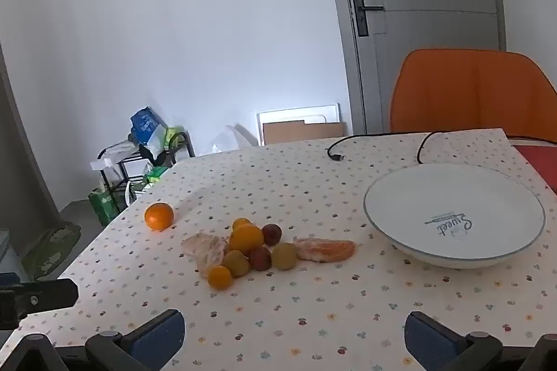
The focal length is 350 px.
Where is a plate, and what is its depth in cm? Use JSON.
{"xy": [445, 214], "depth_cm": 38.4}
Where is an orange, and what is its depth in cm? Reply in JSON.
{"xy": [161, 216], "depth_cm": 46.7}
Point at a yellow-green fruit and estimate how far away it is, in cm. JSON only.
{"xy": [235, 261], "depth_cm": 35.7}
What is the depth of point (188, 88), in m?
1.85
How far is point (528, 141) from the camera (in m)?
0.55
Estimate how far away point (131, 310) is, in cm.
34.2
